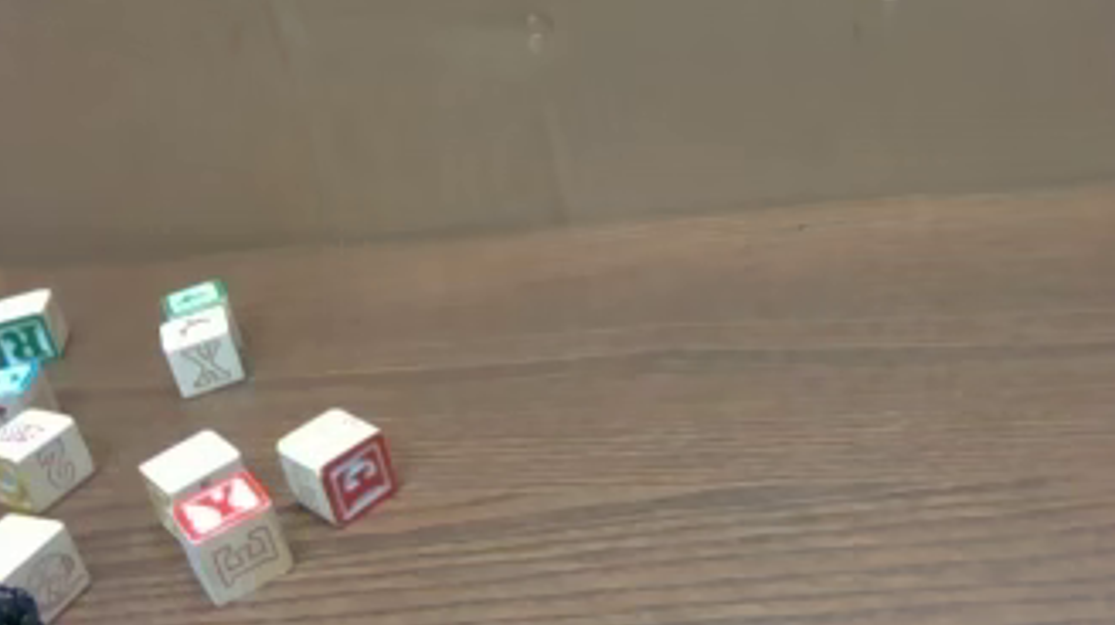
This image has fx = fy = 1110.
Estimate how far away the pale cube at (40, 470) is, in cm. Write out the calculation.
Real size ≈ 3.9 cm
Opposite edges: (9, 421), (59, 499)
Size in the image = sqrt((59 - 9)^2 + (499 - 421)^2) = 93 px
Distance = focal length * real size / size in the image = 1110 * 3.9 / 93 = 46.5 cm
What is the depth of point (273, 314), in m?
0.605
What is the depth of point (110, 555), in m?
0.429
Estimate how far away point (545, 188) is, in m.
0.651
